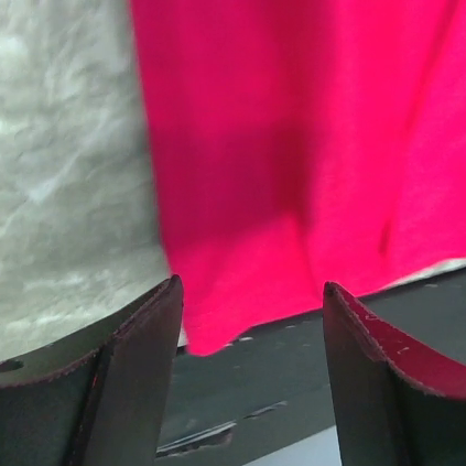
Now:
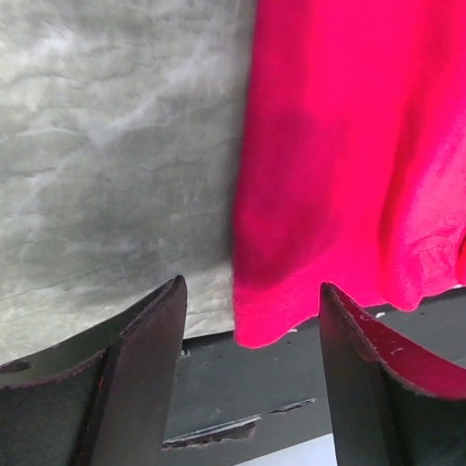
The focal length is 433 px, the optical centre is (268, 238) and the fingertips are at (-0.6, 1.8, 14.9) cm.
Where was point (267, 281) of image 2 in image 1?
[202, 295]
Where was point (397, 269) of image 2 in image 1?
[323, 272]
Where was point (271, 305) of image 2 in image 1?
[212, 315]
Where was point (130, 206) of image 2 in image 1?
[73, 246]
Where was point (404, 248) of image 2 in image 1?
[325, 251]
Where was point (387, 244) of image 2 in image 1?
[308, 248]
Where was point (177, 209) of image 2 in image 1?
[114, 244]
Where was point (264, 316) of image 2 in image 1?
[208, 326]
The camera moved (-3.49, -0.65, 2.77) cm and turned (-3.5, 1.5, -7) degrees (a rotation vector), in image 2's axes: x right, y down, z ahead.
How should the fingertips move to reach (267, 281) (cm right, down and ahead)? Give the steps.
Match in image 1: (202, 295)
Lens distortion: small
With the camera's turn undone = (202, 295) rotated by (3.5, -1.5, 7) degrees = (186, 259)
Disparity in x = 186 - 267 = -81 px
Pixels from centre = 186 - 268 = -82 px
Depth = (focal length * move right - pixels from centre * move ahead) / disparity = (433 * (-3.49) - (-82) * 2.77) / (-81) = (-1511.17 - (-227.14)) / (-81) = -1284.03 / (-81) = 15.9 cm
Right of the camera = (x - centre x) * depth / focal length = (267 - 268) * 15.9 / 433 = 0.0 cm
Down from the camera = (y - centre y) * depth / focal length = (281 - 238) * 15.9 / 433 = 1.6 cm
Offset = (right, down, depth) - fingertips = (0.0, 1.6, 15.9) - (-0.6, 1.8, 14.9) = (0.6, -0.2, 1.0) cm
Between the fingers? maybe
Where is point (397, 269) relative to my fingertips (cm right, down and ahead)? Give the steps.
Match in image 1: (323, 272)
Lens distortion: small
With the camera's turn undone = (323, 272) rotated by (3.5, -1.5, 7) degrees = (308, 251)
Disparity in x = 308 - 397 = -89 px
Pixels from centre = 308 - 268 = 40 px
Depth = (focal length * move right - pixels from centre * move ahead) / disparity = (433 * (-3.49) - 40 * 2.77) / (-89) = (-1511.17 - 110.8) / (-89) = -1621.97 / (-89) = 18.2 cm
Right of the camera = (x - centre x) * depth / focal length = (397 - 268) * 18.2 / 433 = 5.4 cm
Down from the camera = (y - centre y) * depth / focal length = (269 - 238) * 18.2 / 433 = 1.3 cm
Offset = (right, down, depth) - fingertips = (5.4, 1.3, 18.2) - (-0.6, 1.8, 14.9) = (6.0, -0.5, 3.3) cm
Between the fingers? no
